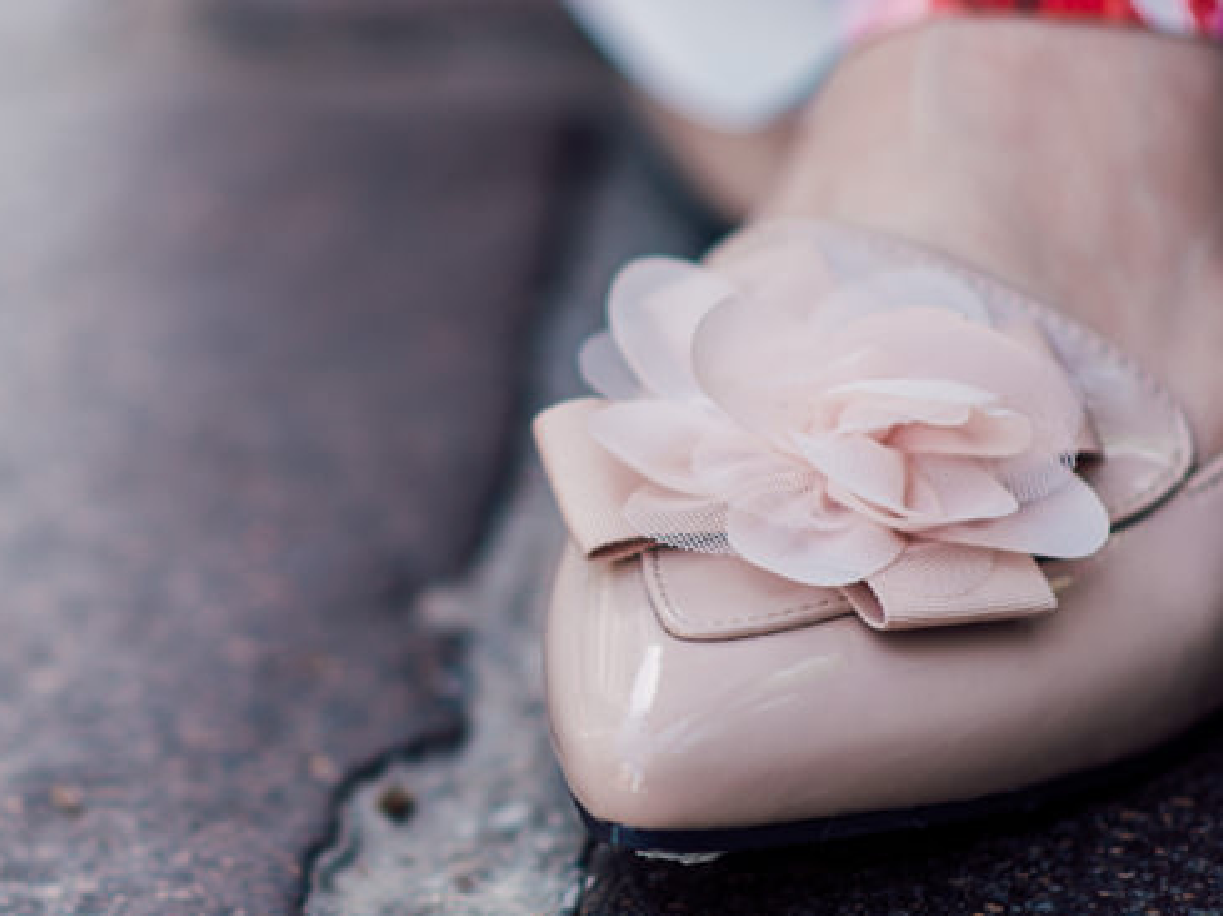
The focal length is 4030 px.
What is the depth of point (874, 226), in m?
0.522
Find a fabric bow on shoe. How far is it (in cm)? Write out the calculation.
Position in the image: (851, 434)
Endpoints: (538, 421), (1186, 451)
Size in pixels = sqrt((1186 - 538)**2 + (451 - 421)**2) = 649 px
Real size ~ 7.9 cm
Distance from the camera = focal length * real size / size in pixels = 4030 * 7.9 / 649 = 49.1 cm
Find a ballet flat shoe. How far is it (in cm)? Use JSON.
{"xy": [949, 611], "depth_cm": 47.9}
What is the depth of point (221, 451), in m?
0.591
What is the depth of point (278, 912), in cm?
50.8
